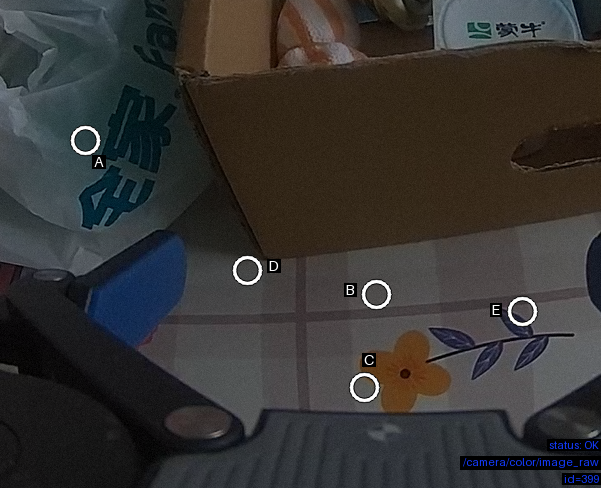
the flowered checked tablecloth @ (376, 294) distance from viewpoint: 28.3cm.
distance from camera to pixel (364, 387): 26.6cm.
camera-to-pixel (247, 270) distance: 29.7cm.
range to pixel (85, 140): 24.1cm.
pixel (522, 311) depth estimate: 26.8cm.
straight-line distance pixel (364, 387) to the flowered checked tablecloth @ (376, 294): 4.3cm.
